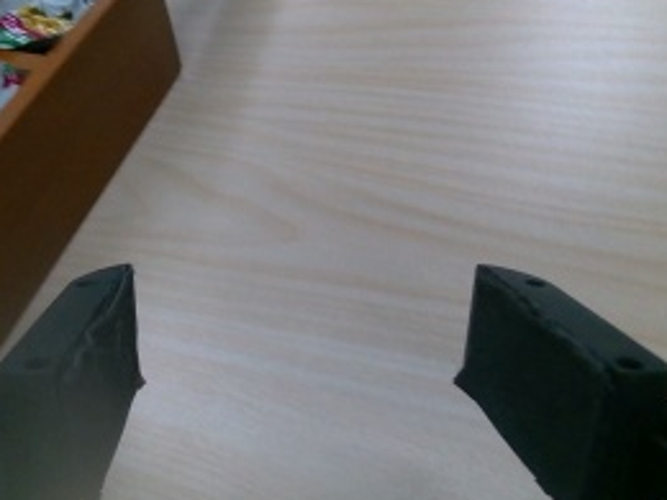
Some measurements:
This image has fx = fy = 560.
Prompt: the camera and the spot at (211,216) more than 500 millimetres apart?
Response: no

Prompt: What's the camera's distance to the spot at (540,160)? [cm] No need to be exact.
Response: roughly 21 centimetres

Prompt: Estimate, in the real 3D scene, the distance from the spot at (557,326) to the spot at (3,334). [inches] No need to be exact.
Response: roughly 6 inches

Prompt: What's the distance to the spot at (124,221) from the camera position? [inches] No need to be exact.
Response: roughly 8 inches

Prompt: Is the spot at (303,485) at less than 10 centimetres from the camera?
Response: no

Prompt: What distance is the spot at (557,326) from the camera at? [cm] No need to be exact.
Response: roughly 8 centimetres

